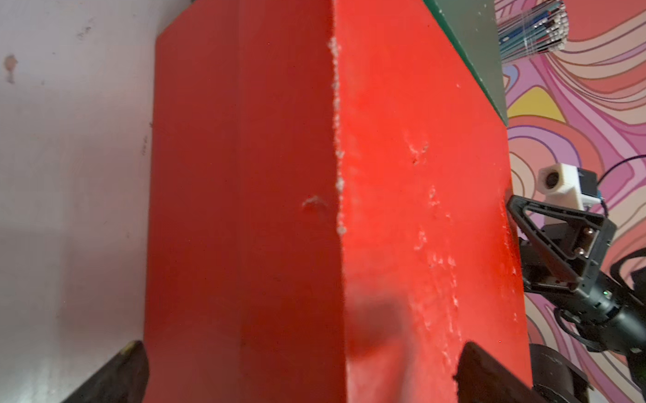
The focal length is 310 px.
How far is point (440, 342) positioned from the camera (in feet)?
0.45

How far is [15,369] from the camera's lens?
4.25 inches

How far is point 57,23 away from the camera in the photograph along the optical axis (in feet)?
0.40

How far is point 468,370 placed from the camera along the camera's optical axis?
96 mm

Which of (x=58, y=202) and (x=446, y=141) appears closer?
(x=58, y=202)

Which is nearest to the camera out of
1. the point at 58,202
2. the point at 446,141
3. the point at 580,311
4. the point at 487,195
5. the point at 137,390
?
the point at 137,390

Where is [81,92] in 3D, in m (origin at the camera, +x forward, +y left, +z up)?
(0.128, 0.109, 0.046)

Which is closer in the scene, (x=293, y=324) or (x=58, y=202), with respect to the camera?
(x=293, y=324)

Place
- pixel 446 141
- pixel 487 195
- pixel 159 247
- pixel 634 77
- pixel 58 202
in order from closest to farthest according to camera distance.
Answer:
1. pixel 58 202
2. pixel 159 247
3. pixel 446 141
4. pixel 487 195
5. pixel 634 77

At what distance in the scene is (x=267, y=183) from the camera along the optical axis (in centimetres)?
9.8

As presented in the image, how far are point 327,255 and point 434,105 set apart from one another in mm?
106

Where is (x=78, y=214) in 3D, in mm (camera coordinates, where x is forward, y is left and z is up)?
(126, 106, -5)

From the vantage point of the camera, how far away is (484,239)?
0.22 m

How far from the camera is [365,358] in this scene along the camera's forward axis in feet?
0.29

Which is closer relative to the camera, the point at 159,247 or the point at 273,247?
the point at 273,247

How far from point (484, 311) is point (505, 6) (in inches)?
31.57

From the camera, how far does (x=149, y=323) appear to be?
14.3cm

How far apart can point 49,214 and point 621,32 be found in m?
0.91

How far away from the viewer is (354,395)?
83 millimetres

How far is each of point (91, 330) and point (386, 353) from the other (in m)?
0.12

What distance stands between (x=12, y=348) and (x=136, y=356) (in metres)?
0.06

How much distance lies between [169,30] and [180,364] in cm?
14.9

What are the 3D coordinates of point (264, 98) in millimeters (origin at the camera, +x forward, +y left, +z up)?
(100, 20, 32)
